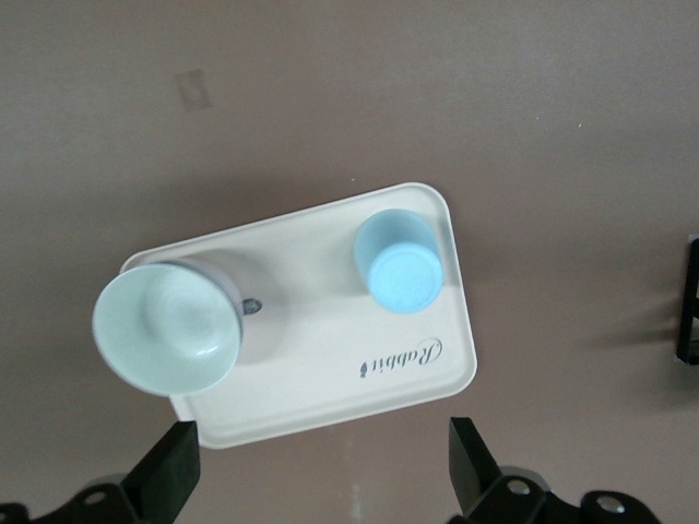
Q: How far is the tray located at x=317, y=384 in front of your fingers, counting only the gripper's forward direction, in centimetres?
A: 26.1 cm
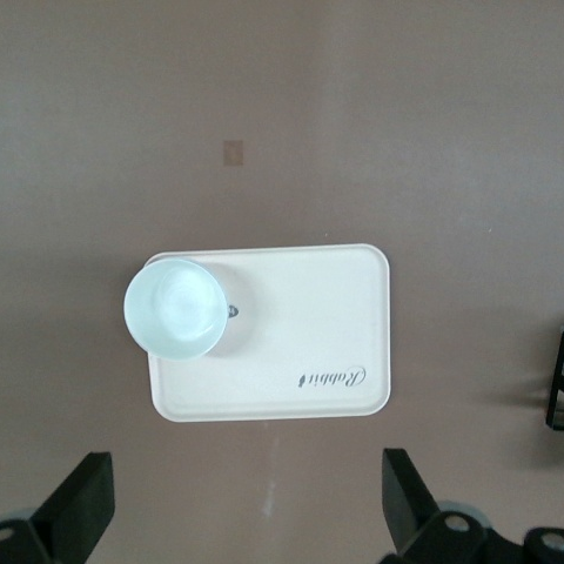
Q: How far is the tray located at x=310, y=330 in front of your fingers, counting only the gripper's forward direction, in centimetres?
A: 41.2 cm
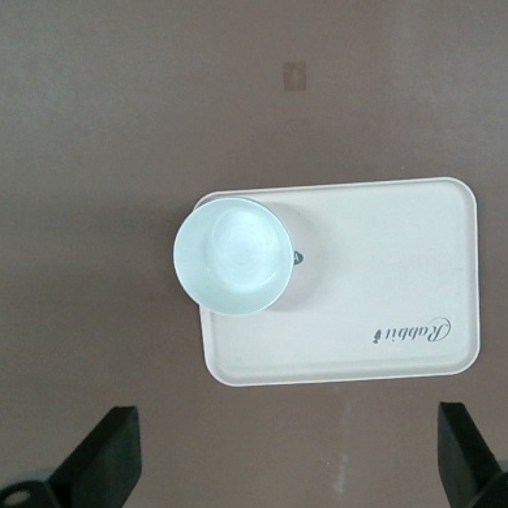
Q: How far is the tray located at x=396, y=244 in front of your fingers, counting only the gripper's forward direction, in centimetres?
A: 38.8 cm
